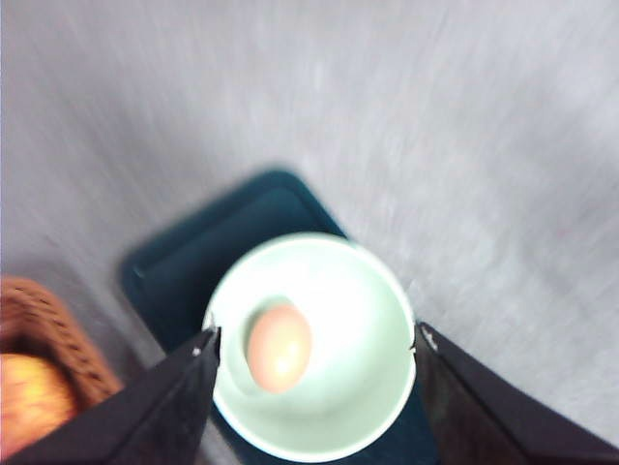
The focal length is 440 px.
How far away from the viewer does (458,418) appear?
0.095 meters

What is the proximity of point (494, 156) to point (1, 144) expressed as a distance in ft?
1.427

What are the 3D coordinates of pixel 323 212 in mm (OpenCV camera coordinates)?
(1, -16, 376)

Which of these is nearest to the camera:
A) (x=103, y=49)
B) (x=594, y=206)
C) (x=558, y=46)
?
(x=103, y=49)

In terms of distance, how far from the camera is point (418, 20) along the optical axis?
18.77 inches

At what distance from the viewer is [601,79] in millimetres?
492

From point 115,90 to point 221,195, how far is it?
0.444 ft

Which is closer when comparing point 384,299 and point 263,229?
point 384,299

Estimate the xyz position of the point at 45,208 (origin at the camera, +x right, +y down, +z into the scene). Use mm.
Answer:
(-215, -18, 344)

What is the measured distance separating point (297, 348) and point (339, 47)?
0.300 m

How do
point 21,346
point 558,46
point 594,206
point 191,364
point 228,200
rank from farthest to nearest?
point 558,46
point 594,206
point 228,200
point 21,346
point 191,364

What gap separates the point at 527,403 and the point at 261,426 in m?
0.225

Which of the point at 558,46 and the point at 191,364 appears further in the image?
the point at 558,46

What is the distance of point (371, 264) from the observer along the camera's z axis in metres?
0.312

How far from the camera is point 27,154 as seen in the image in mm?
357

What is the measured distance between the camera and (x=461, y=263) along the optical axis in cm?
38.7

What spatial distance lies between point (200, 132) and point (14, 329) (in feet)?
0.676

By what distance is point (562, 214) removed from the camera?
0.421 metres

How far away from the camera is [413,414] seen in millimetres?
337

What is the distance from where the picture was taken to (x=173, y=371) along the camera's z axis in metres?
0.098

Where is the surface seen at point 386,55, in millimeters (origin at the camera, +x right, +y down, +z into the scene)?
(66, -181, 453)

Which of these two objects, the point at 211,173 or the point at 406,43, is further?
the point at 406,43

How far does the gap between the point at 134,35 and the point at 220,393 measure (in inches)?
13.19
